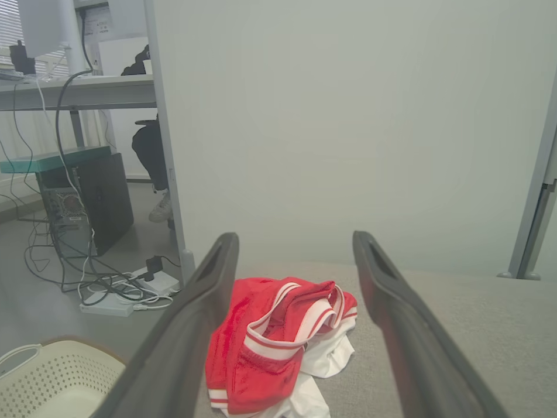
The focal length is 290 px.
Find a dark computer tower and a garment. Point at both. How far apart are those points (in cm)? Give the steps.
Dark computer tower: at (99, 177), depth ≈ 150.3 cm
Garment: at (278, 331), depth ≈ 31.2 cm
Offset in the image plane ≈ 110.2 cm
Depth offset = 150.3 - 31.2 = 119.1 cm
Straight-line distance = √(offset in the image plane² + depth offset²) = √(110.2² + 119.1²) = 162.3 cm
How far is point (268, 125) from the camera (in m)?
0.770
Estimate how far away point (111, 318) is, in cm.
101.1
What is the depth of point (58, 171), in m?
1.272
